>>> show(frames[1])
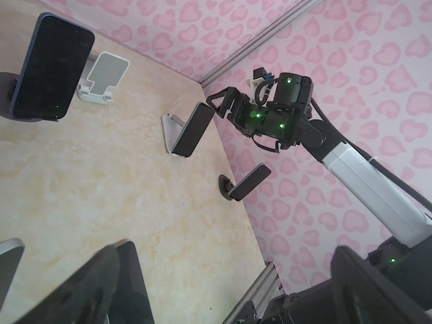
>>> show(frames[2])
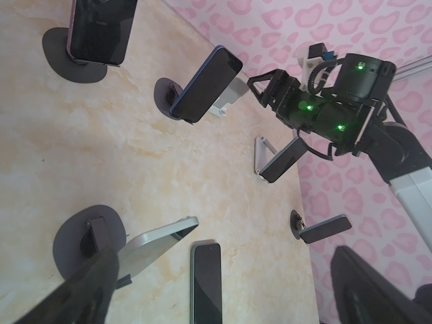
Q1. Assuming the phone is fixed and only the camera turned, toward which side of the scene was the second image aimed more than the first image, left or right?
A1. left

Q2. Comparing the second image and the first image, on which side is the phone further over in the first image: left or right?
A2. left

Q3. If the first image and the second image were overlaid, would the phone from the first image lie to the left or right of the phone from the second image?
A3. left

